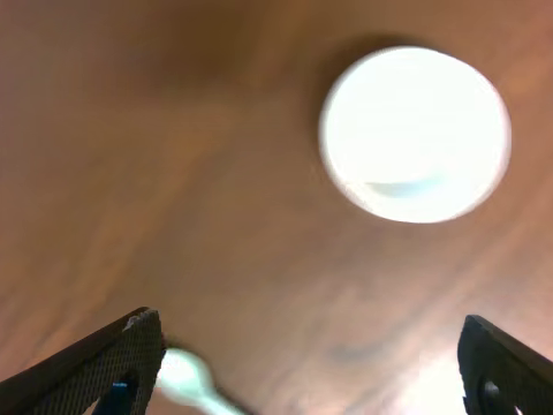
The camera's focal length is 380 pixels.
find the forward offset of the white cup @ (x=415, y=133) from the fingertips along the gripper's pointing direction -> 22.7 cm.
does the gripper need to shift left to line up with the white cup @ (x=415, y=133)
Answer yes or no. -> No.
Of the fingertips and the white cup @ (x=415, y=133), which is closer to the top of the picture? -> The white cup @ (x=415, y=133).
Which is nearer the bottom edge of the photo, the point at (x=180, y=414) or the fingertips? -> The point at (x=180, y=414).
